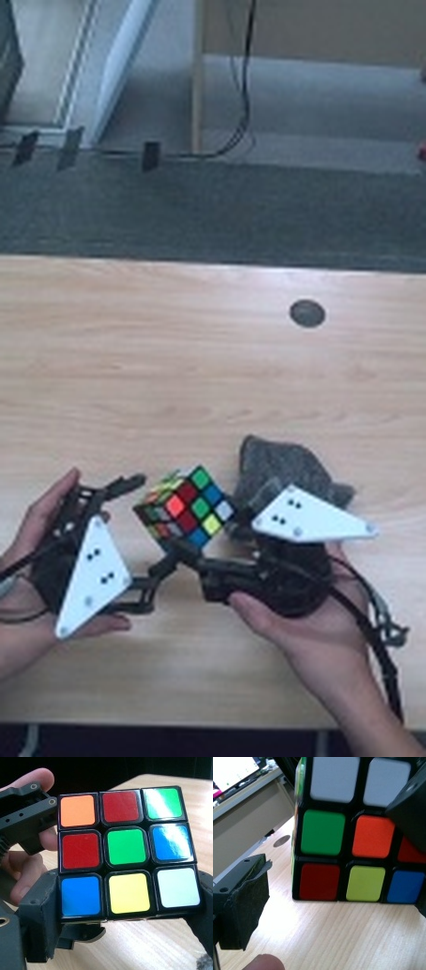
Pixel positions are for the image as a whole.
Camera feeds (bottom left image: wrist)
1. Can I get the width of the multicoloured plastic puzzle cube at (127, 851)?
5.6 cm
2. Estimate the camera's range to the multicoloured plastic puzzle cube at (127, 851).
8.4 cm
